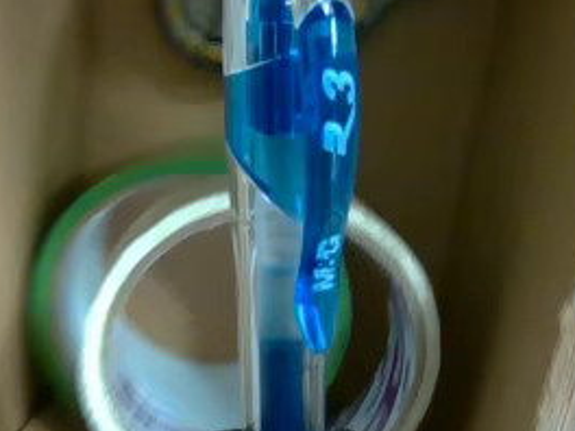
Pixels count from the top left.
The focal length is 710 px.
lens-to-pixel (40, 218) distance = 21.4 cm
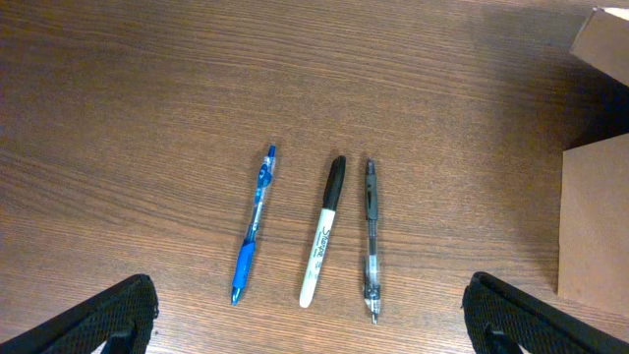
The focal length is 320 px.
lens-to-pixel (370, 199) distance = 28.7 cm
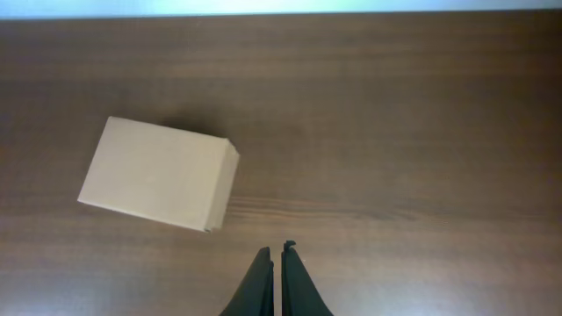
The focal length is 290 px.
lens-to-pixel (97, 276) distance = 48.2 cm
